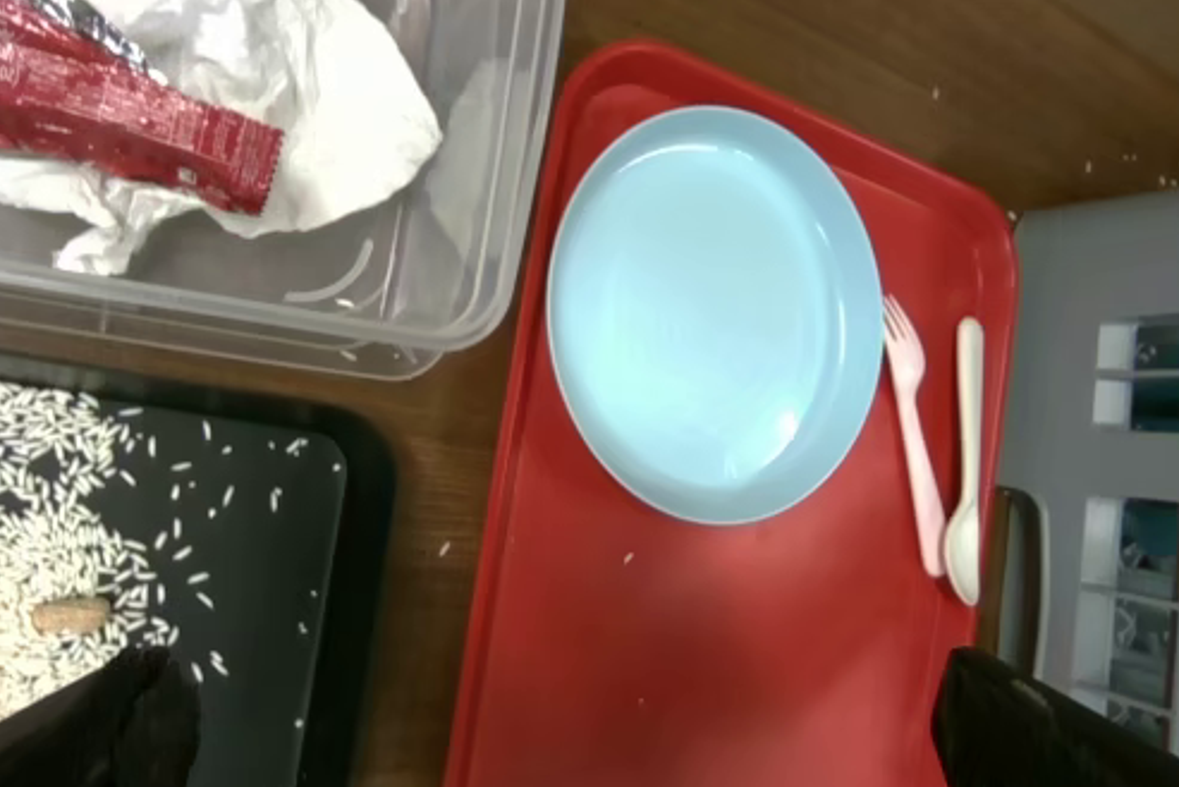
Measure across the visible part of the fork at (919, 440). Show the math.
Real span ≈ 15.2 cm
Opposite edges: (896, 299), (942, 573)
Apparent span = √((942 − 896)² + (573 − 299)²) = 278 px
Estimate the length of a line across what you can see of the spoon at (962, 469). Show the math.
Real span ≈ 15.3 cm
Opposite edges: (961, 596), (964, 319)
Apparent span = √((964 − 961)² + (596 − 319)²) = 277 px
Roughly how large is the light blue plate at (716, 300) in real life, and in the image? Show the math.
Real span ≈ 18.4 cm
Opposite edges: (715, 108), (715, 522)
Apparent span = 522 − 108 = 414 px
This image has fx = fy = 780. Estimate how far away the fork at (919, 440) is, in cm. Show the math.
Distance from the camera = focal length × real span ÷ apparent span = 780 × 15.2 ÷ 278 = 42.6 cm
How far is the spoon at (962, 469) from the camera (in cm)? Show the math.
Distance from the camera = focal length × real span ÷ apparent span = 780 × 15.3 ÷ 277 = 43.1 cm
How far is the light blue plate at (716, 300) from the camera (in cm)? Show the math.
Distance from the camera = focal length × real span ÷ apparent span = 780 × 18.4 ÷ 414 = 34.7 cm
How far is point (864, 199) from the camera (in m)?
0.408
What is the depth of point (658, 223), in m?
0.350
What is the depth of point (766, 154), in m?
0.362
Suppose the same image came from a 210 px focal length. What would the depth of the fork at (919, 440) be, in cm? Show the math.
Distance from the camera = focal length × real span ÷ apparent span = 210 × 15.2 ÷ 278 = 11.5 cm
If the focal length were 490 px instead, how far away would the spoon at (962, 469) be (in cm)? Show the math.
Distance from the camera = focal length × real span ÷ apparent span = 490 × 15.3 ÷ 277 = 27.1 cm
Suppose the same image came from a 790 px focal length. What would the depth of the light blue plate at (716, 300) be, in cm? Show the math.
Distance from the camera = focal length × real span ÷ apparent span = 790 × 18.4 ÷ 414 = 35.1 cm
